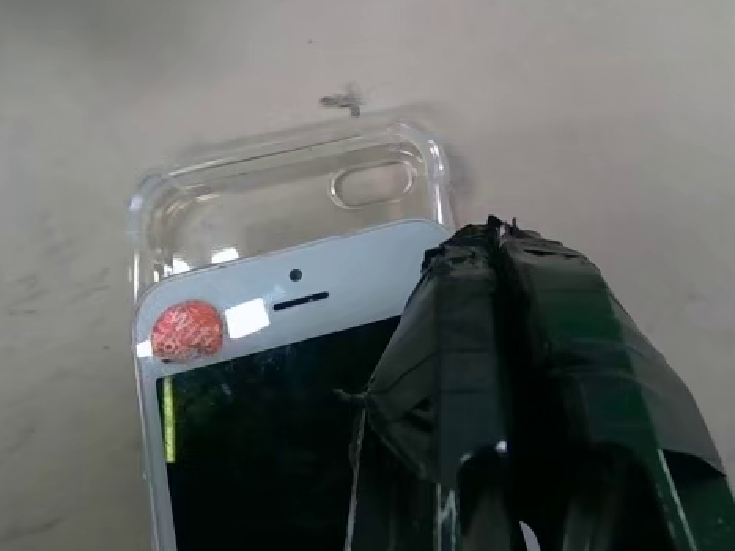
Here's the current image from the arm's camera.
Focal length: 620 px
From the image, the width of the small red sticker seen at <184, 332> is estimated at 1.2 centimeters.
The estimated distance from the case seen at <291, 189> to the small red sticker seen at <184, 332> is 3.6 centimeters.
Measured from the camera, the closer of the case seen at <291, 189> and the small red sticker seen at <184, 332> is the small red sticker.
